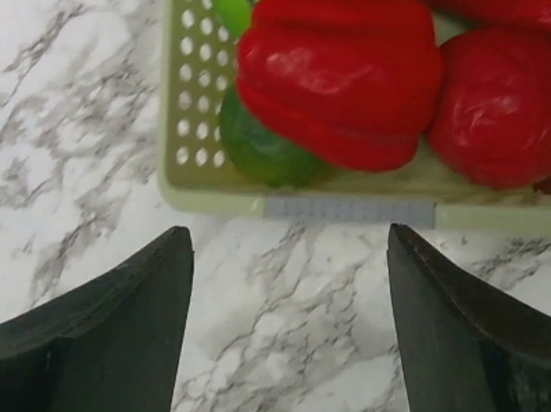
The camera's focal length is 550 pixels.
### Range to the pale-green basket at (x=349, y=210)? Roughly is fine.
I'd estimate 24 cm.

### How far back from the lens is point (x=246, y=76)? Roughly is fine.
Close to 24 cm.

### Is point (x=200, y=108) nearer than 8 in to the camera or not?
no

